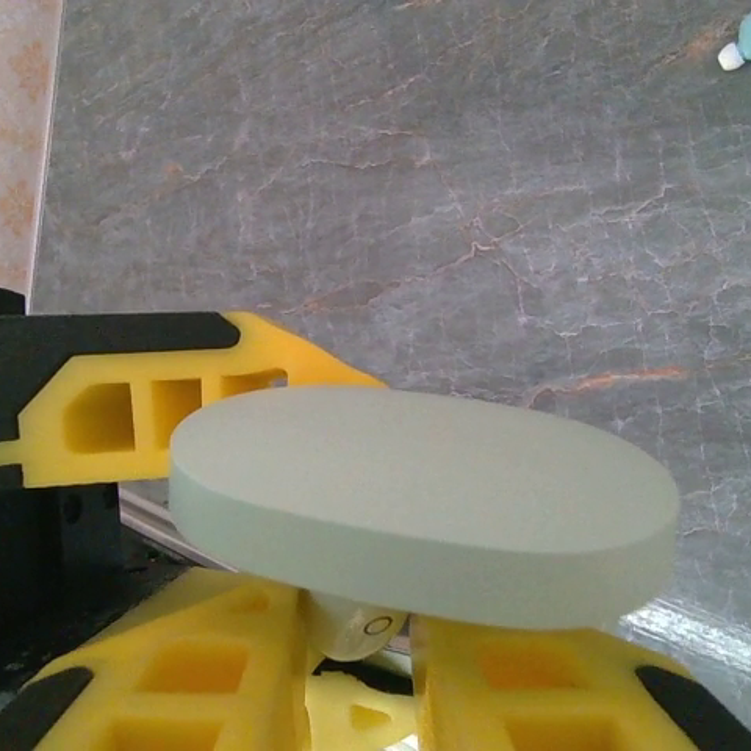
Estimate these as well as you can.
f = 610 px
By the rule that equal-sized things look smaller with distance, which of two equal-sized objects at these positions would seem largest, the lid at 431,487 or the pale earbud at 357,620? the lid
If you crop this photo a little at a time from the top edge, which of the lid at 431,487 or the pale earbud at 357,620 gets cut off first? the lid
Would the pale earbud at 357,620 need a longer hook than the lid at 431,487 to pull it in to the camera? yes
